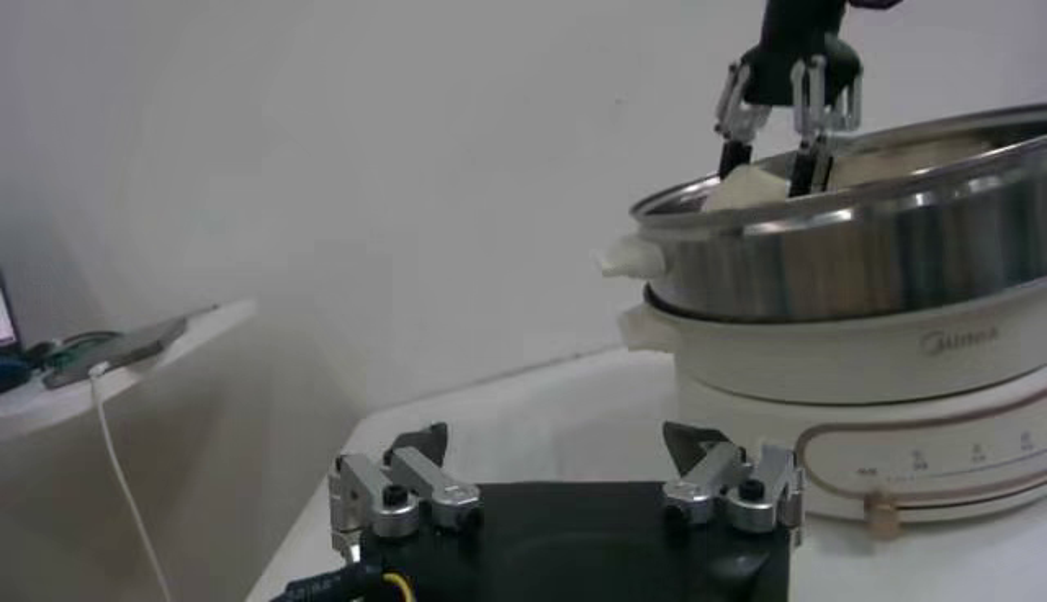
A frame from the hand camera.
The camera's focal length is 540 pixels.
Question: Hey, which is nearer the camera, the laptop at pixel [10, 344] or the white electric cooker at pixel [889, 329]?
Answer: white electric cooker

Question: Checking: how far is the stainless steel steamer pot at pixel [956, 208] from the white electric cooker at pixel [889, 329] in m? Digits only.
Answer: 0.07

